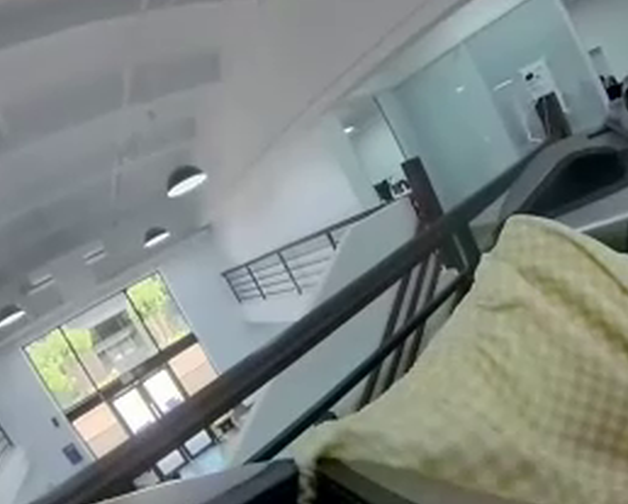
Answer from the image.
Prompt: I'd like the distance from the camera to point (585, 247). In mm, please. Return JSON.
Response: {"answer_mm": 157}

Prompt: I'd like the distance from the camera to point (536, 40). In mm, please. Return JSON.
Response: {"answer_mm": 3678}

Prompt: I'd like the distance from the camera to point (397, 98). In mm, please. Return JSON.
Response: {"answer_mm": 5398}

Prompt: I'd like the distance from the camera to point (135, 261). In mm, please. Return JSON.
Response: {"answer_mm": 6658}

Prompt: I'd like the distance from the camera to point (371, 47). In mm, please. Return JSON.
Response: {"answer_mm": 3357}

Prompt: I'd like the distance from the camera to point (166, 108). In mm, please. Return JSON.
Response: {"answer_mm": 5006}

